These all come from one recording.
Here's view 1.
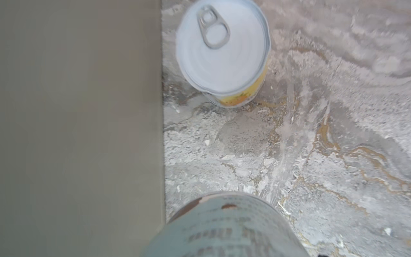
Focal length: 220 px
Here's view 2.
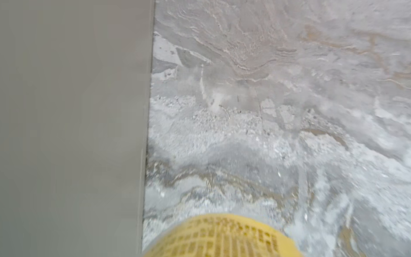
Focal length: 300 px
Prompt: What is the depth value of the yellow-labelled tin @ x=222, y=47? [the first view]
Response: approx. 17.7 cm

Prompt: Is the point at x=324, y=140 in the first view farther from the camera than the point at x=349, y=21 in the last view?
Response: no

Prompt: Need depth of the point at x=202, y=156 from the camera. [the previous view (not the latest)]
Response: approx. 23.6 cm

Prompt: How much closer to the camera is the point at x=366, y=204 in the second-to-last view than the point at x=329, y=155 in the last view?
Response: 5.0 cm

